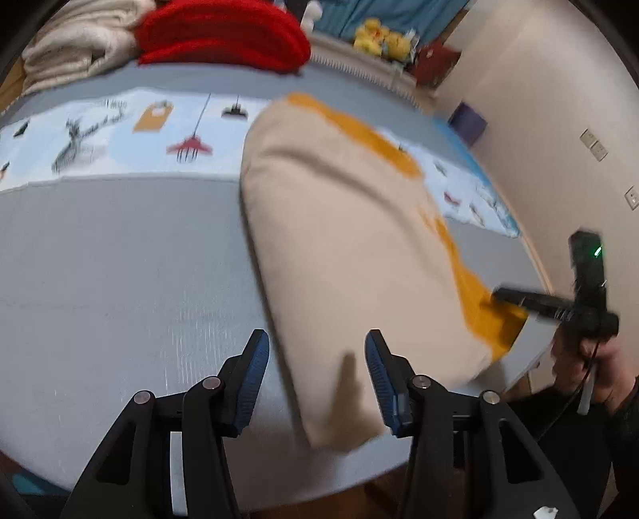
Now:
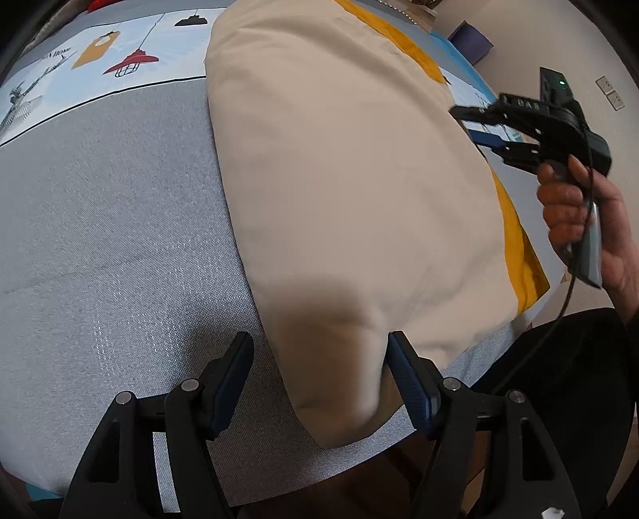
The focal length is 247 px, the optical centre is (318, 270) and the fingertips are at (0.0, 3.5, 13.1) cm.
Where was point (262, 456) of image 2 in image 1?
[273, 467]
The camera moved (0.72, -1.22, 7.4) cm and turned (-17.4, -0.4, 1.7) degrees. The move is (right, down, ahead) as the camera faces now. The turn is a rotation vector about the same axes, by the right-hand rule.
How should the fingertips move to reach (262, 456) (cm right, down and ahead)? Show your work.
Match in image 1: (273, 467)
Lens distortion: too large to triangulate
Depth: about 12.9 cm
Right of the camera: about -3.8 cm
Down from the camera: about 12.7 cm
Offset = (right, down, depth) - fingertips = (-3.8, 12.7, 12.9) - (0.0, 3.5, 13.1) = (-3.8, 9.2, -0.2) cm
If I closed now, would that point be between the fingertips? no
